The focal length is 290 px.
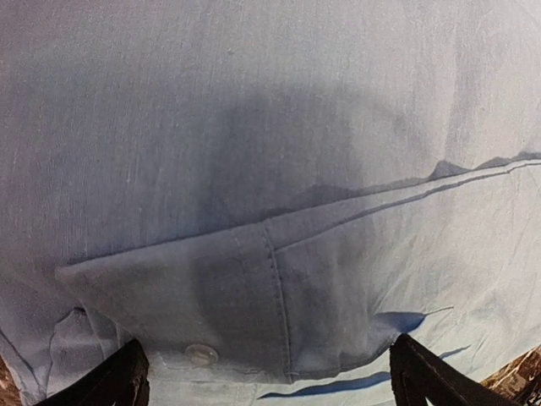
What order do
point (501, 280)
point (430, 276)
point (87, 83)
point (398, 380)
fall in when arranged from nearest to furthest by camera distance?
point (87, 83) < point (398, 380) < point (430, 276) < point (501, 280)

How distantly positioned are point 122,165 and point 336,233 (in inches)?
2.57

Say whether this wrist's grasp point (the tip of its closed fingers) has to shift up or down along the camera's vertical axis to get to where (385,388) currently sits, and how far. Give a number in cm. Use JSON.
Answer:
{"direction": "down", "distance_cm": 4.4}

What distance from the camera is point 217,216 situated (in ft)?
0.260

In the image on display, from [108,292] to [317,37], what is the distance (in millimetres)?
100

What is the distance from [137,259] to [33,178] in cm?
3.8

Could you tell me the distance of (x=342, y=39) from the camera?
79mm

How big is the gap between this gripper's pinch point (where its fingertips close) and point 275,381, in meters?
0.020

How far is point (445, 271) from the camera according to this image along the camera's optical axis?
11.1cm

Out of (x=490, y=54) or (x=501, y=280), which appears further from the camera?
(x=501, y=280)

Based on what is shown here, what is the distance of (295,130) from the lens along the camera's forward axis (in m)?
0.079

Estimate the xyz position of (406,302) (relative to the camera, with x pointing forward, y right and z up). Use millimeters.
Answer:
(108, 60, -41)

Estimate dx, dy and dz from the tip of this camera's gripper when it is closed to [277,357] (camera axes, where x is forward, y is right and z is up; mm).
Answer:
(5, 3, -3)

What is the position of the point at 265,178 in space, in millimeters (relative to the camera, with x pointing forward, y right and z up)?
(80, 1, 7)

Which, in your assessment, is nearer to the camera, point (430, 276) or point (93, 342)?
point (93, 342)

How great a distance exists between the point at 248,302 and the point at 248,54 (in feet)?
0.240

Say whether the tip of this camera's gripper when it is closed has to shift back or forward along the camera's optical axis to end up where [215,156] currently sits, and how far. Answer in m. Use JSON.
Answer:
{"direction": "back", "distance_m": 0.017}

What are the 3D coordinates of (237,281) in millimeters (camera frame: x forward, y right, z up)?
(85, -8, -23)

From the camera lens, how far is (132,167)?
7.0 cm

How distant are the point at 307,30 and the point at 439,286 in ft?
0.386

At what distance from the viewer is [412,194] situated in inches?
3.77

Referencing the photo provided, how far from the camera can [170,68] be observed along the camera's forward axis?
2.61 inches

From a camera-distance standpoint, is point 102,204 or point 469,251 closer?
point 102,204

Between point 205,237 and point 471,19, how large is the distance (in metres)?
0.150

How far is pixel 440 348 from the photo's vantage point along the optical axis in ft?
0.418

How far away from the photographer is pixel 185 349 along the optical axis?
0.090 metres

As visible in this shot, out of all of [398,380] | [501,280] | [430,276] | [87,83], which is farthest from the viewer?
[501,280]
